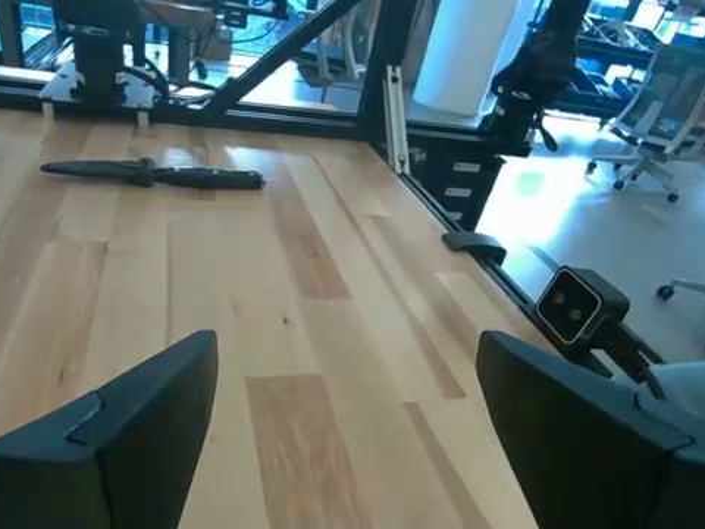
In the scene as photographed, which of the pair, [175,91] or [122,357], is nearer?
[122,357]

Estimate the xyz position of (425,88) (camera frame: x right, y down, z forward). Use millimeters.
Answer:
(545, -1344, 3713)

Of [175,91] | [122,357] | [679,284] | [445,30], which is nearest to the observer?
[122,357]

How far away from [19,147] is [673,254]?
334.6cm

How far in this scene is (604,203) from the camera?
3.49 m

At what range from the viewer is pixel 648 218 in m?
3.44

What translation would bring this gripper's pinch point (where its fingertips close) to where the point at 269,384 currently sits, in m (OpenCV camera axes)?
(-0.049, 0.049, 0.163)

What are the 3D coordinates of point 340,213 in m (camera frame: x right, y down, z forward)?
(-0.014, -0.051, 0.485)

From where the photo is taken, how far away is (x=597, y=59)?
12.984 feet

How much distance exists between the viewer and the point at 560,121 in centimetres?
406.9

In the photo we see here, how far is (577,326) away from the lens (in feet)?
1.14

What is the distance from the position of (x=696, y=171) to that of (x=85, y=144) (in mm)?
5644

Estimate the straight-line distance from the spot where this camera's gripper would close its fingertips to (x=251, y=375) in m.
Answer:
0.18

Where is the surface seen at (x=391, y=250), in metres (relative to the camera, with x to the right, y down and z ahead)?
(0.034, -0.013, 0.441)

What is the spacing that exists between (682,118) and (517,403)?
4431mm

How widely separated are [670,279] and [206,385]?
3.06 m

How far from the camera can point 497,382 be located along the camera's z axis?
3.93 inches

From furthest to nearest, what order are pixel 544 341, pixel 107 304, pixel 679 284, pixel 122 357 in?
pixel 679 284
pixel 544 341
pixel 107 304
pixel 122 357

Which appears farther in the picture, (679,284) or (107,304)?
(679,284)

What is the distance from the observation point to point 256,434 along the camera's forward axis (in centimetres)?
24.2

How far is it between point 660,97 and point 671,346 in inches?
96.82

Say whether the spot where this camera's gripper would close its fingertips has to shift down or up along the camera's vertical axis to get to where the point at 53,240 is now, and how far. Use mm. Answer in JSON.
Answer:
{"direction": "up", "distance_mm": 38}

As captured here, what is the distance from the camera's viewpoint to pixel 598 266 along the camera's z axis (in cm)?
259.4

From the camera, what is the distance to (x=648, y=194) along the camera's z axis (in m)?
3.90

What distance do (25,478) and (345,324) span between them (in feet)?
0.98

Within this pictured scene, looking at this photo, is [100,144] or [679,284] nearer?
[100,144]

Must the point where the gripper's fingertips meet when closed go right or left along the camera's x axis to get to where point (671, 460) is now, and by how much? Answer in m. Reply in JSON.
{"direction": "right", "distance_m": 0.038}
